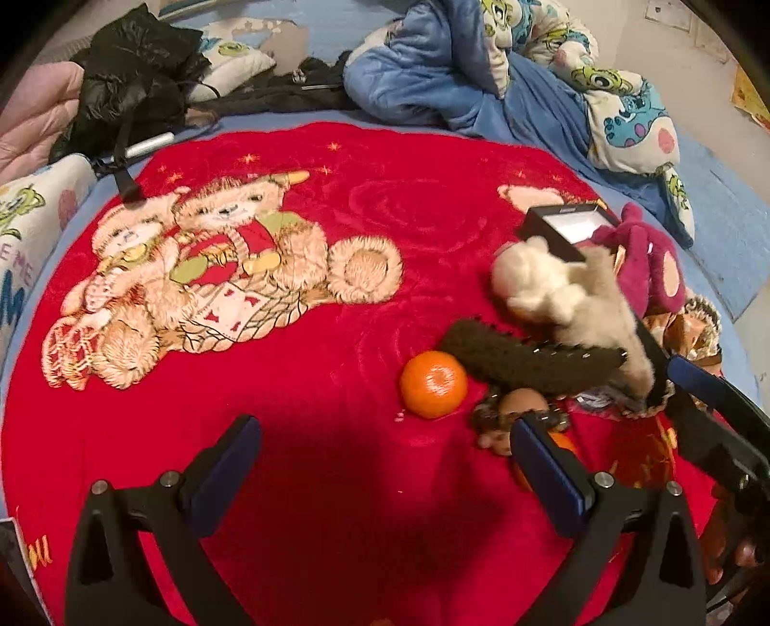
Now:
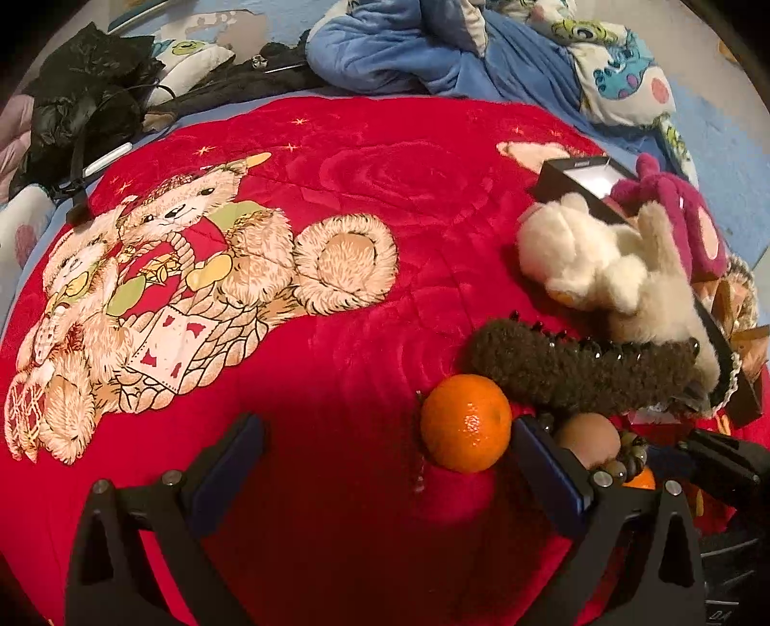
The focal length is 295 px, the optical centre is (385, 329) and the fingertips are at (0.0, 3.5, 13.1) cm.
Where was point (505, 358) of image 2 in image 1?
[462, 342]
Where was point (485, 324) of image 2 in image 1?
[455, 322]
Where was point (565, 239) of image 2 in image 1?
[523, 270]
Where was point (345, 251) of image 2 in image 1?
[365, 263]
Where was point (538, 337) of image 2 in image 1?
[490, 332]
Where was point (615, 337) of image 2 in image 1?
[555, 341]
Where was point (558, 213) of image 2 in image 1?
[521, 251]
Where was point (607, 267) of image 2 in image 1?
[554, 292]
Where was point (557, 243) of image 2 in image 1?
[516, 272]
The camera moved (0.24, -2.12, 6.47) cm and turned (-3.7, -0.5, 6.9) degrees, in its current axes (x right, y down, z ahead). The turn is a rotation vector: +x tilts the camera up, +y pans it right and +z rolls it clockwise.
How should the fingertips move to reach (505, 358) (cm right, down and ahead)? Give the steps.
Match in image 1: (462, 342)
Lens distortion: small
With the camera's turn undone = (462, 342) rotated by (3.7, 0.5, -6.9) degrees = (465, 313)
Shift in y = 313 - 358 = -45 px
Pixels from centre = 313 - 329 = -16 px
Depth = (focal length * move down - pixels from centre * move ahead) / shift = (295 * (-2.12) - (-16) * 6.47) / (-45) = (-625.4 - (-103.52)) / (-45) = -521.88 / (-45) = 11.6 cm
Right of the camera ~ 5.0 cm
Down from the camera ~ 1.2 cm
Offset = (right, down, depth) - fingertips = (5.0, 1.2, 11.6) - (0.0, 3.5, 13.1) = (5.0, -2.3, -1.5) cm
If I closed now, would that point be between the fingertips? no
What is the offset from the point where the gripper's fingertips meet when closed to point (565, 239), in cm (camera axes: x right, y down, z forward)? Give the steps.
Match in image 1: (523, 270)
Lens distortion: too large to triangulate
Depth ~ 12.9 cm
Right of the camera ~ 9.4 cm
Down from the camera ~ -4.7 cm
Offset = (right, down, depth) - fingertips = (9.4, -4.7, 12.9) - (0.0, 3.5, 13.1) = (9.4, -8.2, -0.2) cm
If I closed now, would that point be between the fingertips? no
